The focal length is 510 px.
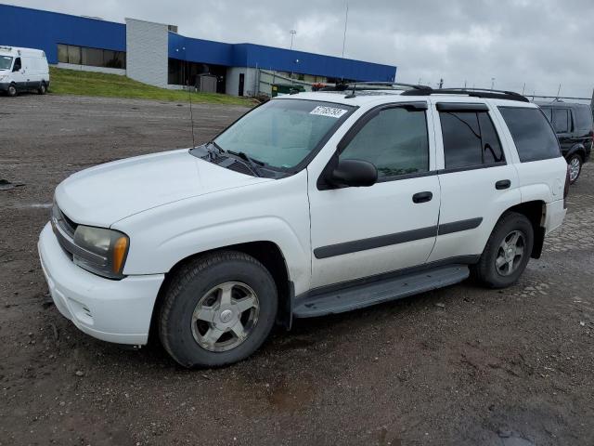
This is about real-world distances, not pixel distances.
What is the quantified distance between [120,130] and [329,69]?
4504cm

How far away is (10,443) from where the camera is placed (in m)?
2.60

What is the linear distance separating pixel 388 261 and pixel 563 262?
130 inches

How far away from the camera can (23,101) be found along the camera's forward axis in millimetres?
22500

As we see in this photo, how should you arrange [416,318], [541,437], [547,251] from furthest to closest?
[547,251] → [416,318] → [541,437]

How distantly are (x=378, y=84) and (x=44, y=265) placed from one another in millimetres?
3389

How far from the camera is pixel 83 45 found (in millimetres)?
43375

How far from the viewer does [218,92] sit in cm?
5575

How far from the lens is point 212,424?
112 inches

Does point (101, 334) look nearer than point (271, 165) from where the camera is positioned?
Yes

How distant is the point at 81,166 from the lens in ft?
31.8

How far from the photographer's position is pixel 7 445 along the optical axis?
8.48ft

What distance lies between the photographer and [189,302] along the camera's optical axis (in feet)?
10.1

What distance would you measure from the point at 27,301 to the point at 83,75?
42.0 meters

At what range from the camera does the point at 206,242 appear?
3027 mm

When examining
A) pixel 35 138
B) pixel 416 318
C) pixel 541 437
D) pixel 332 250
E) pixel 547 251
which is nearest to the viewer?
pixel 541 437

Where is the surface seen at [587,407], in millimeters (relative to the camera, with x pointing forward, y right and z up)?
(3229, 1856, -1175)

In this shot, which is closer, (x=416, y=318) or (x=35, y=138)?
(x=416, y=318)

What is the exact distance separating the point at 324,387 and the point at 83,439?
1.43 meters

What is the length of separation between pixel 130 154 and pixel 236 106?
79.3 ft

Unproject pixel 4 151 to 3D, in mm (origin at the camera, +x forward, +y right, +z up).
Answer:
(10578, -6118, 1484)

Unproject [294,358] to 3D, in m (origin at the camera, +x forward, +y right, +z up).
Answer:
(3.58, -0.02, -0.95)

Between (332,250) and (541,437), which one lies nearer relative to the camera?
(541,437)
